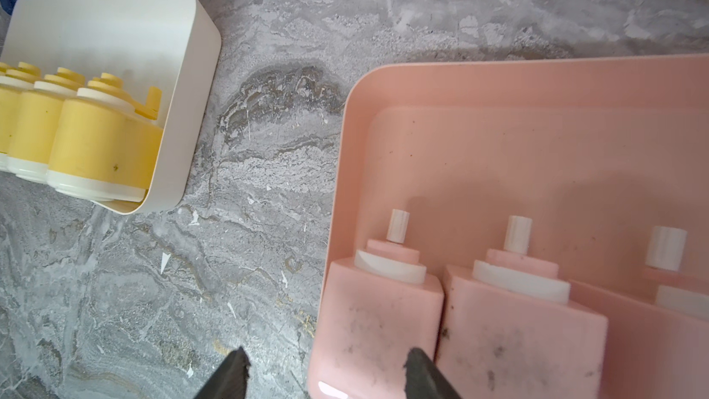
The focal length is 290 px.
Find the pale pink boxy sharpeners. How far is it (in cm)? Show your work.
Location: (373, 328)
Edge pixels: (320, 308), (437, 335)
Apparent size = sqrt((437 - 320)^2 + (335 - 308)^2) = 120 px
Physical size ≈ 5.2 cm
Distance = focal length * physical size / apparent size = 290 * 5.2 / 120 = 12.6 cm
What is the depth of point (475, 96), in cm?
18.2
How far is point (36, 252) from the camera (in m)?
0.329
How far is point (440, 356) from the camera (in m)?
0.119
